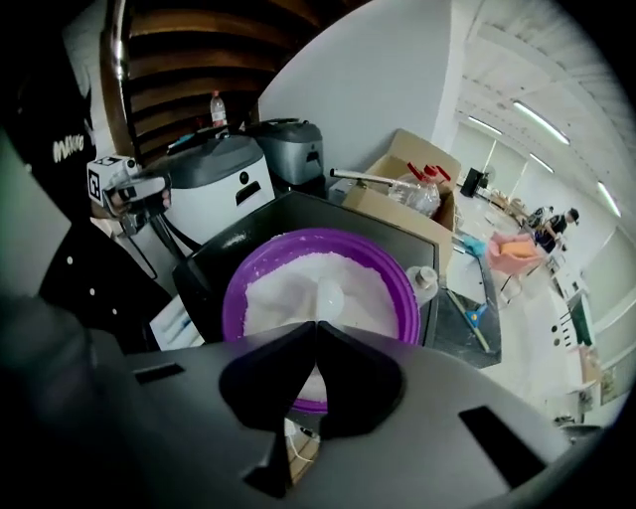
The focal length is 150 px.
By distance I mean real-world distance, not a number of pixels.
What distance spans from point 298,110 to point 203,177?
4.217 ft

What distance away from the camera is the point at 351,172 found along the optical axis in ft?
2.036

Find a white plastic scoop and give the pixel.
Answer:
[330,294]

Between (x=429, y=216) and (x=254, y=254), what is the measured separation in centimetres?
76.6

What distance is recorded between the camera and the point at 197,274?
0.306 meters

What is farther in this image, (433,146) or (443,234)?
(433,146)

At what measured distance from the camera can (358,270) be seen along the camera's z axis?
6.82 inches

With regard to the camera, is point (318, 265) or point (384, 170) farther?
point (384, 170)

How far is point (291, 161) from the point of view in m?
0.923

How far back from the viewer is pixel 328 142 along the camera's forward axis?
1214 mm

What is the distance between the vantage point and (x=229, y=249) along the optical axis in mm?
368

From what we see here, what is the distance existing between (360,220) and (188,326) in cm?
56.0

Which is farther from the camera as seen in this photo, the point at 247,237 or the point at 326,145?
the point at 326,145

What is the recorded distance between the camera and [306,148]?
927 mm

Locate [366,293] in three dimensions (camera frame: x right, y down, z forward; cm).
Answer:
(5.2, 4.9, 15.7)

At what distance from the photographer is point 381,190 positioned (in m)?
0.787

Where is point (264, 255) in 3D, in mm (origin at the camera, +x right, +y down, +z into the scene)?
(-57, 7, 154)

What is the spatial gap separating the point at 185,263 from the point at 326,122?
1449 mm
